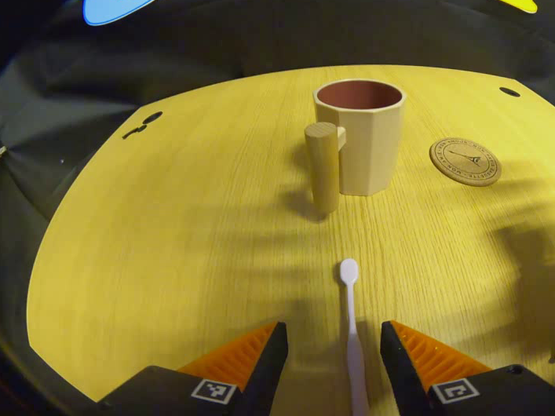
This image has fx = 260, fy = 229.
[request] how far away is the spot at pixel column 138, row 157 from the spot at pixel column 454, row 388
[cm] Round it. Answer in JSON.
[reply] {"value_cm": 50}
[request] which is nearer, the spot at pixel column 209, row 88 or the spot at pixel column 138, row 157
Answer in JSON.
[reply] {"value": "spot at pixel column 138, row 157"}
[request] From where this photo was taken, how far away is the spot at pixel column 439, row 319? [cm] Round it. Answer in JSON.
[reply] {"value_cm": 14}
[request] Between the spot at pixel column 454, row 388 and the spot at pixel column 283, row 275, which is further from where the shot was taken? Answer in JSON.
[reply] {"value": "spot at pixel column 283, row 275"}
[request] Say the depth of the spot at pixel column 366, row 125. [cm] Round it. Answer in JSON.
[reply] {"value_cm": 17}
